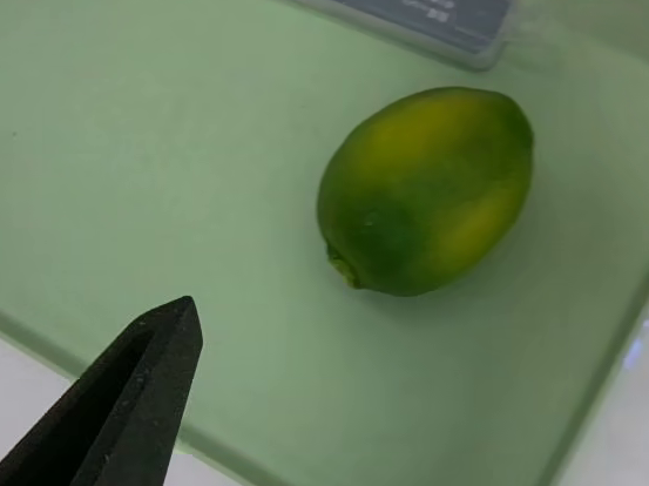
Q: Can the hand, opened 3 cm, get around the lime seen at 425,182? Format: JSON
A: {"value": false}
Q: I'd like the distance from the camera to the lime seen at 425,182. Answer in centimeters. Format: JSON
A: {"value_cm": 25.6}
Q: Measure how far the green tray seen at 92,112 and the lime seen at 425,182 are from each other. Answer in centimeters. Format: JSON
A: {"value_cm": 18.5}
